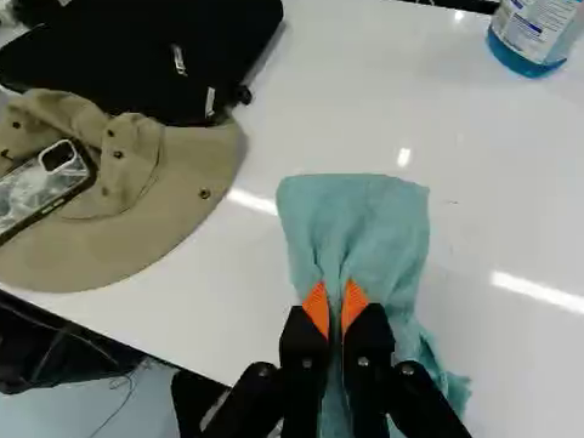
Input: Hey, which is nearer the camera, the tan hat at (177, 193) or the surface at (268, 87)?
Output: tan hat at (177, 193)
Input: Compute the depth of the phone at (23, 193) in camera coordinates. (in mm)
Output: 363
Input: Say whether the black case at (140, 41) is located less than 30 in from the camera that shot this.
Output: Yes.
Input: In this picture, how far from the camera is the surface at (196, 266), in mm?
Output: 305
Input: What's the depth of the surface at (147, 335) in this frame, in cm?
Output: 27.8
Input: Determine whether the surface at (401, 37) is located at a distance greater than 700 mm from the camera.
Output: No.
